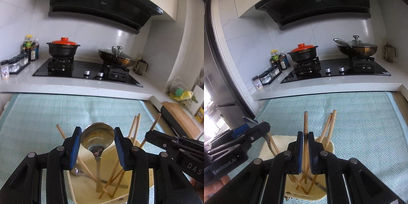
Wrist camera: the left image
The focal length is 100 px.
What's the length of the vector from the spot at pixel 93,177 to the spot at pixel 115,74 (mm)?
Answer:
682 mm
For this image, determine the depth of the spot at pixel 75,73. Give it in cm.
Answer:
59.9 cm
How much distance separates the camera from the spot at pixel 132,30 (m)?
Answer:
0.773 m
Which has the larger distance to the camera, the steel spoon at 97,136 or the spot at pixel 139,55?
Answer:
the spot at pixel 139,55
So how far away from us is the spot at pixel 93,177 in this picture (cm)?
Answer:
20.6 cm
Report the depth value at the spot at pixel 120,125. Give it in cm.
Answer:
41.7 cm
